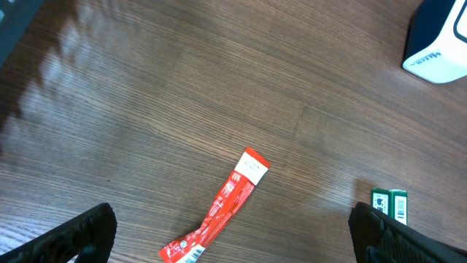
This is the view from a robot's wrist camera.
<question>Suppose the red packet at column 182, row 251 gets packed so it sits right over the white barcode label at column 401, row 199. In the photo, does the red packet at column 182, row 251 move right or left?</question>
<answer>right</answer>
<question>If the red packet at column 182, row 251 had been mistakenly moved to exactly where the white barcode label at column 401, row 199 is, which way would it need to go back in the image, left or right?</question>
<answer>left</answer>
